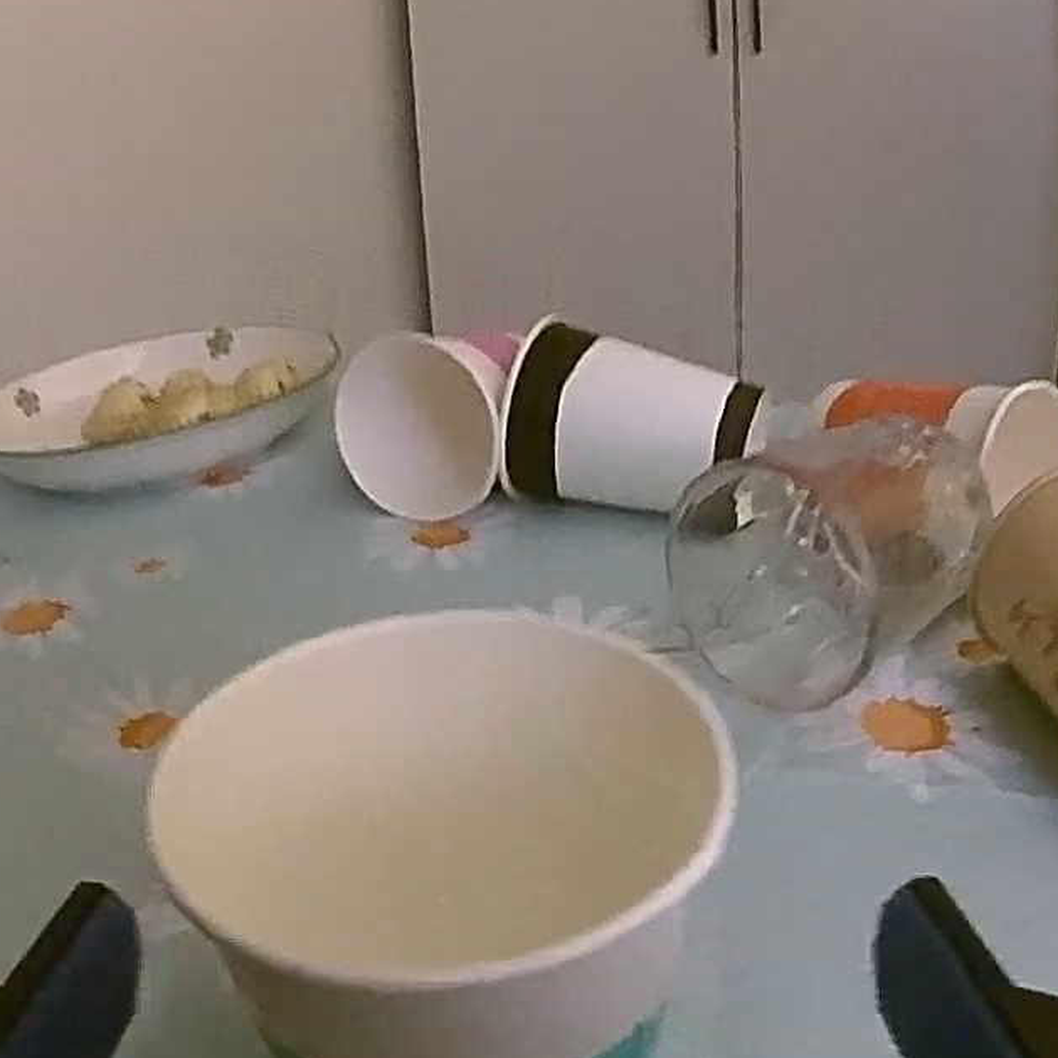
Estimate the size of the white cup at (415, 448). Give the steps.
Actual span ≈ 7.4 cm
Opposite edges: (410, 518), (425, 335)
Span in pixels = √((425 - 410)² + (518 - 335)²) = 184 px
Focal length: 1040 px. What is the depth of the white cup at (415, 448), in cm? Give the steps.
Depth = focal length · actual span / span in pixels = 1040 · 7.4 / 184 = 41.8 cm
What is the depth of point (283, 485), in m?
0.461
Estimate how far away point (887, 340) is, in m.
1.453
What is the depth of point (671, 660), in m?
0.316
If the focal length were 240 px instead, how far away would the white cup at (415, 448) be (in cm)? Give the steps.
Depth = focal length · actual span / span in pixels = 240 · 7.4 / 184 = 9.7 cm
